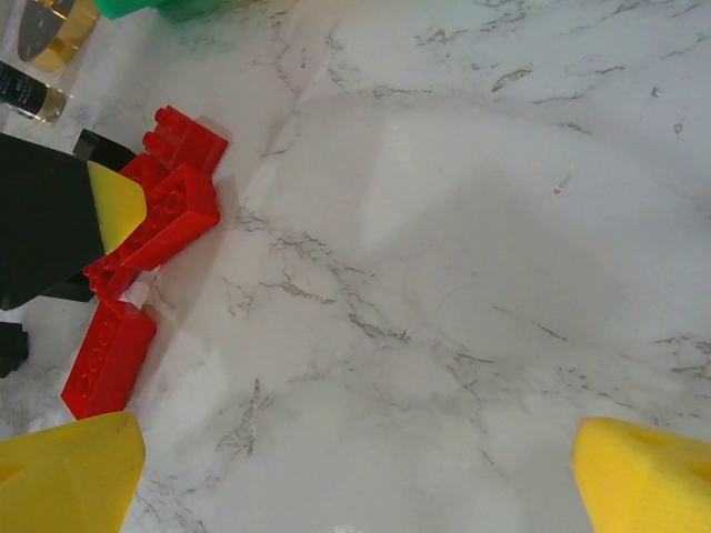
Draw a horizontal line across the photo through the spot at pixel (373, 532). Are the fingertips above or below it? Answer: Above.
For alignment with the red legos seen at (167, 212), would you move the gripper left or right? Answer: Left.
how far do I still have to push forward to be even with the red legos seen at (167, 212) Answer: Approximately 6.2 inches.
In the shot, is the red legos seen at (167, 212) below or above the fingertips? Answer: Above.
